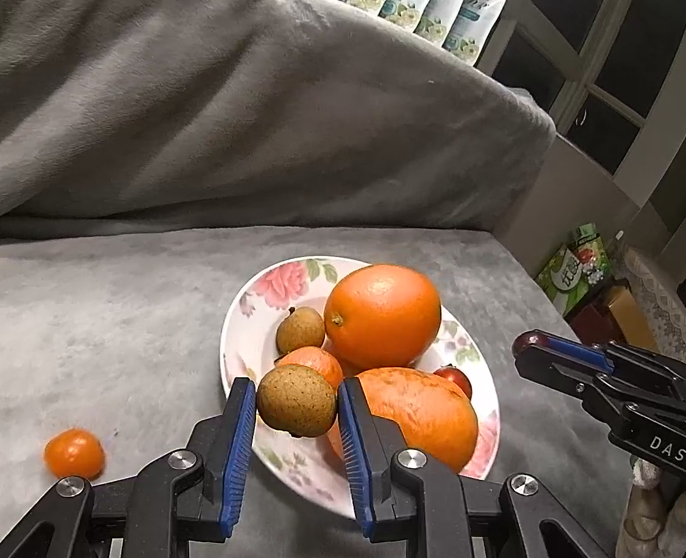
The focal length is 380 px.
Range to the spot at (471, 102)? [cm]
33.1 centimeters
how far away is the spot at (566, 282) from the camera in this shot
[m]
0.733 meters
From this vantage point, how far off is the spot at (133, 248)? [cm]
23.4 centimeters
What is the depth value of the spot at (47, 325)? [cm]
16.4 centimeters
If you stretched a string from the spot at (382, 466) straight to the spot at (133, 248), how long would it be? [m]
0.230 meters
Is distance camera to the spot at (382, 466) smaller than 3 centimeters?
no
